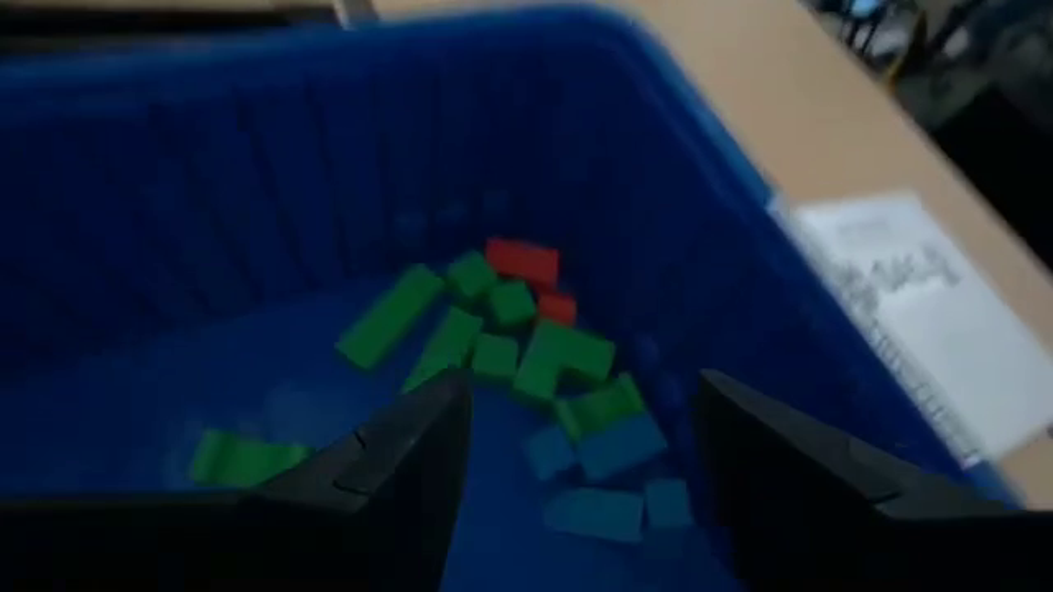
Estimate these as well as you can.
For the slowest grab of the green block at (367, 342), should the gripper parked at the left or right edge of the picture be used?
right
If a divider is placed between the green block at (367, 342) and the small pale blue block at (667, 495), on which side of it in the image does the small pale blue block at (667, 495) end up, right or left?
right
